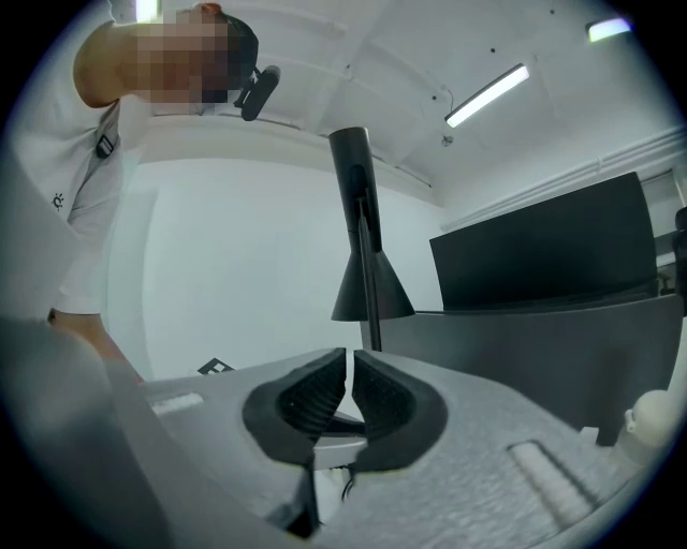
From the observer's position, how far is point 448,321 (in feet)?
1.023

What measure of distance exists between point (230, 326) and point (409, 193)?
329.9 centimetres

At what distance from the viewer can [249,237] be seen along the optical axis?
1291 millimetres

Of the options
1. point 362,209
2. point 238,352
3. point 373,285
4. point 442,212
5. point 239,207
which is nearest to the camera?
point 373,285

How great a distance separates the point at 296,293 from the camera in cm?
140.9

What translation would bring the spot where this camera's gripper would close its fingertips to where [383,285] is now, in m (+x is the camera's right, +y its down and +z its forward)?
(0.055, -0.034, 0.094)

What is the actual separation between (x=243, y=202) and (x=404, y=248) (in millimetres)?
1957

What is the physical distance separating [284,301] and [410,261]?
1.669 m

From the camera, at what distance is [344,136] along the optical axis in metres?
0.144

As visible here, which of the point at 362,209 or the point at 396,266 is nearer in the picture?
the point at 362,209

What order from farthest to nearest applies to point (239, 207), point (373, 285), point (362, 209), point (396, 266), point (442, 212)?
point (442, 212), point (396, 266), point (239, 207), point (362, 209), point (373, 285)

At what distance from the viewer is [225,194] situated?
1.233 meters

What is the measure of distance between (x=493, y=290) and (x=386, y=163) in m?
3.008

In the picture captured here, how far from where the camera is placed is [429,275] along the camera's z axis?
2.279m

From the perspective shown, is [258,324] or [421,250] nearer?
[258,324]

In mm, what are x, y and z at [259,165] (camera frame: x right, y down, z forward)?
(-900, -1103, 1410)

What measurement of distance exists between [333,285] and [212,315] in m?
1.103

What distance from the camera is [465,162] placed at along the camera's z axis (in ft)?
7.772

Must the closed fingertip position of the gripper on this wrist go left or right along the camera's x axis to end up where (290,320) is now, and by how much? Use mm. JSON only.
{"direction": "left", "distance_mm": 473}

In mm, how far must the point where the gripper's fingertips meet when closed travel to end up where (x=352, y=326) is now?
1588

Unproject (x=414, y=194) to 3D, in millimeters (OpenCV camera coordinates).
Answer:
(1348, -1476, 2834)

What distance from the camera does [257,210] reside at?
1.349 metres

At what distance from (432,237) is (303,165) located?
2.252 m

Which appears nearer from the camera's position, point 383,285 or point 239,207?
point 383,285

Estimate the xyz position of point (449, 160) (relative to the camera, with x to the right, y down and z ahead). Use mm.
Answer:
(2066, -2199, 2530)

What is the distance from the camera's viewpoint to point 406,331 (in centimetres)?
42.4

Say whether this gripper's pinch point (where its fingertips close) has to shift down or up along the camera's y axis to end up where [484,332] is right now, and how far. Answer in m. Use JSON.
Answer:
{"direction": "down", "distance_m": 0.064}
